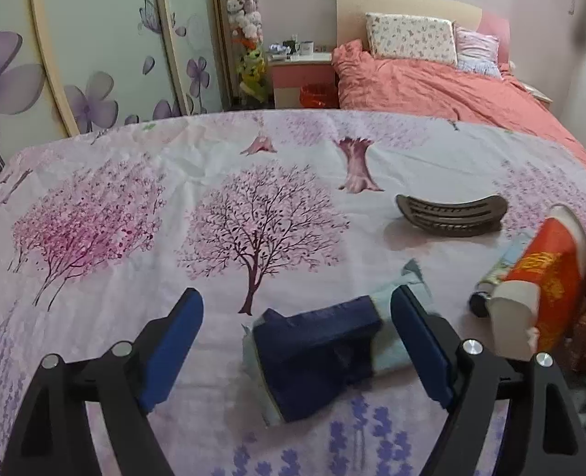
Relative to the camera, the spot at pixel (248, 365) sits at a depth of 4.4 in.
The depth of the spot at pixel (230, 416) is 4.7 in.
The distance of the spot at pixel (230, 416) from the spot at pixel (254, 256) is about 4.1 in.
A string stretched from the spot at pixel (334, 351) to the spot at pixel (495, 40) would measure 99.4 in.
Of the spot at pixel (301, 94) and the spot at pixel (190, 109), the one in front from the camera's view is the spot at pixel (190, 109).
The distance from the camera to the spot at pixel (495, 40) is 52.2 in.
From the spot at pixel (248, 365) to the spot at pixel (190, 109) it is 64.5 in.
